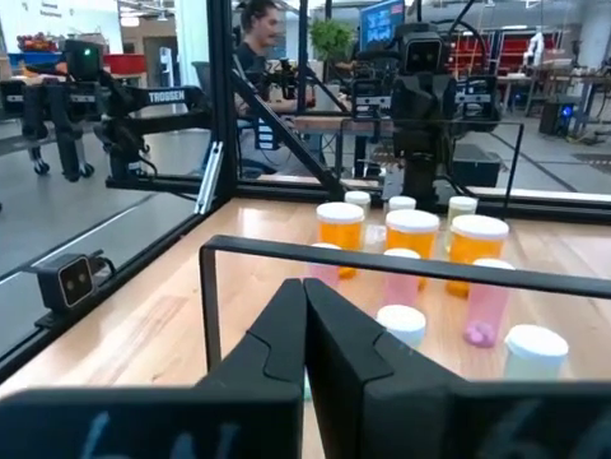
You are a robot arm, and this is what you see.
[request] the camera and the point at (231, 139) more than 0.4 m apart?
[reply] Yes.
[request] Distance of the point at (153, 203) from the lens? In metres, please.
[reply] 3.37 m.
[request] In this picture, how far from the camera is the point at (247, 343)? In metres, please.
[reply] 0.07 m.
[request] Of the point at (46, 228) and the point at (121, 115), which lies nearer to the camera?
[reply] The point at (121, 115).
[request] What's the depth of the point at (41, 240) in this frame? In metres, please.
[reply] 2.62 m.
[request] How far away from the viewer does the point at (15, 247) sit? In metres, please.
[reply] 2.50 m.
